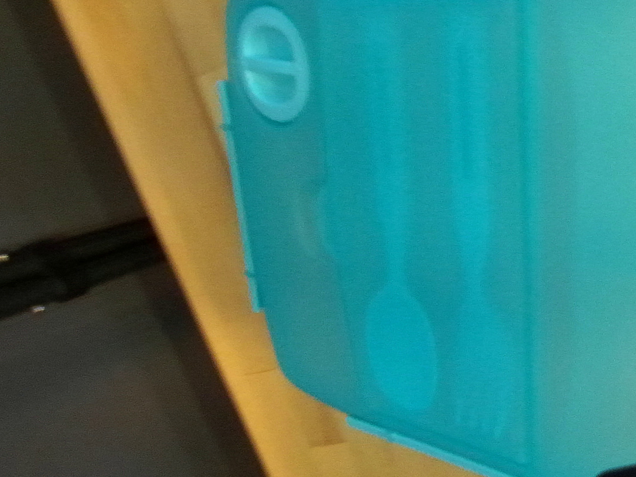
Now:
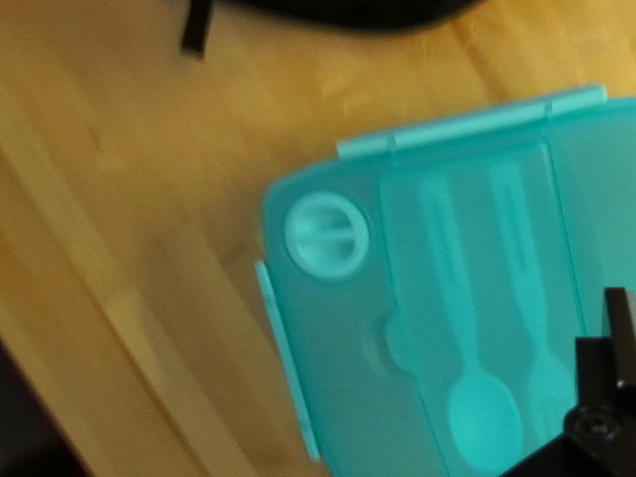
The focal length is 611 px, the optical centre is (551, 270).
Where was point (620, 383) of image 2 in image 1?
on the gripper
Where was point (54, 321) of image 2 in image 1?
[141, 91]
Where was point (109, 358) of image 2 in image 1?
[192, 146]
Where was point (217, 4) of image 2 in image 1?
out of view
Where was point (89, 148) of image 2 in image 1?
out of view
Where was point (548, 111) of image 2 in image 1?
out of view
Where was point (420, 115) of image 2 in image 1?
out of view
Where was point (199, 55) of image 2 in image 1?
out of view
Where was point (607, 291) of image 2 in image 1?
on the gripper
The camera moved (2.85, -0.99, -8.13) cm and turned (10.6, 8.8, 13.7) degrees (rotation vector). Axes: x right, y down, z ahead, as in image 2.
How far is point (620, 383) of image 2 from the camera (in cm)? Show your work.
In image 1: it moves with the camera, so can't triangulate
Depth ≈ 11.1 cm
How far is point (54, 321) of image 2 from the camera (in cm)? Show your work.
In image 1: (141, 91)
Lens distortion: small
With the camera's turn undone = (141, 91) rotated by (-10.6, -8.8, -13.7) degrees = (-21, 316)
Disparity in x = -21 - 54 = -75 px
Pixels from centre = -21 - 551 = -572 px
Depth = (focal length · move right - pixels from centre · move ahead) / disparity = (611 · 2.85 - (-572) · (-8.13)) / (-75) = (1741.35 - 4650.36) / (-75) = -2909.01 / (-75) = 38.8 cm
